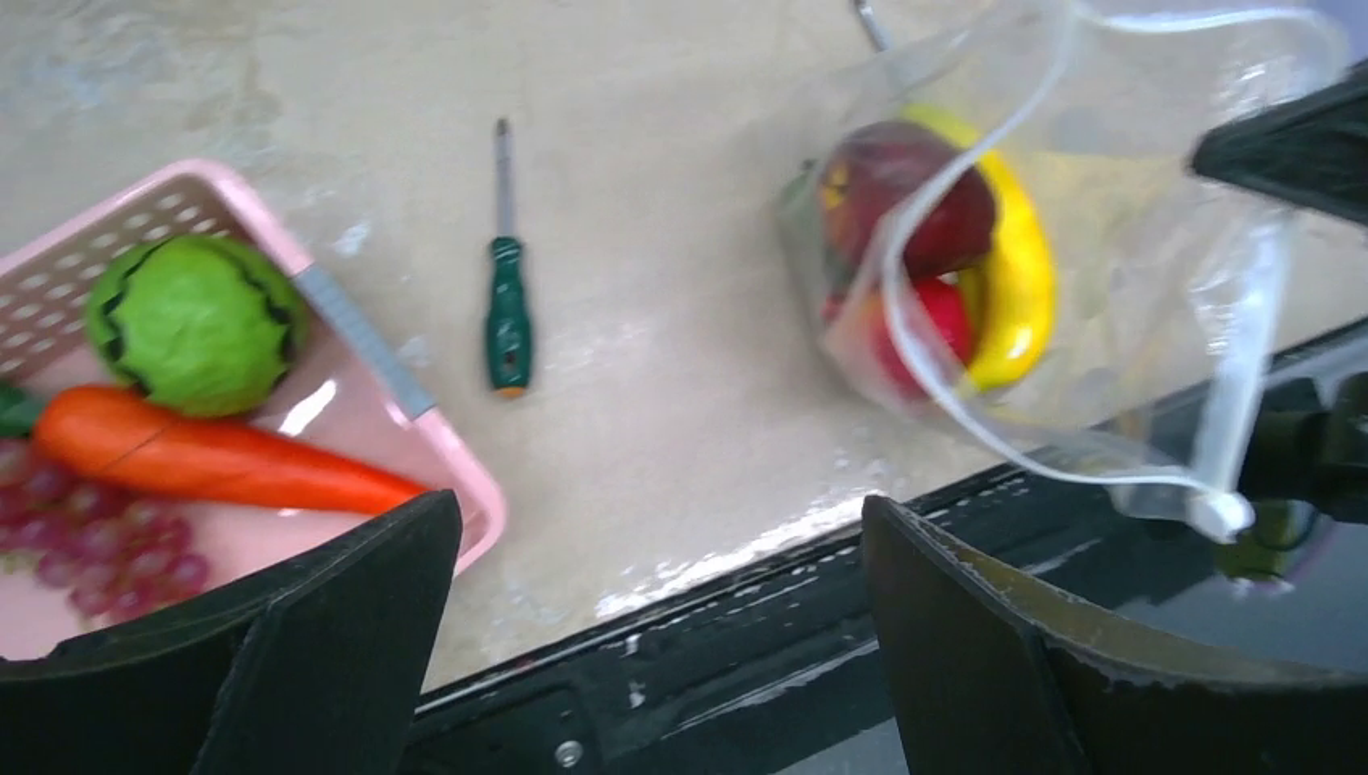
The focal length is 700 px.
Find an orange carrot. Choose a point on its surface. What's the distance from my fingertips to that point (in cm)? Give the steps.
Where the fingertips would meet: pixel (658, 506), depth ≈ 14.8 cm
Orange carrot: pixel (129, 444), depth ≈ 30.9 cm
Ahead = object depth - fingertip depth = 30.9 - 14.8 = 16.1 cm
Right of the fingertips ≈ -24.6 cm
Down from the fingertips ≈ 0.0 cm
Straight-line distance = √(ahead² + right² + down²) = √(16.1² + (-24.6)² + 0.0²) = 29.4 cm
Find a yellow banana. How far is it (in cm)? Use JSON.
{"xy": [1009, 283], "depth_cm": 35.2}
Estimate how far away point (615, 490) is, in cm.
41.2
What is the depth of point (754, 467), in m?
0.44
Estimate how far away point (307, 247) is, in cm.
37.7
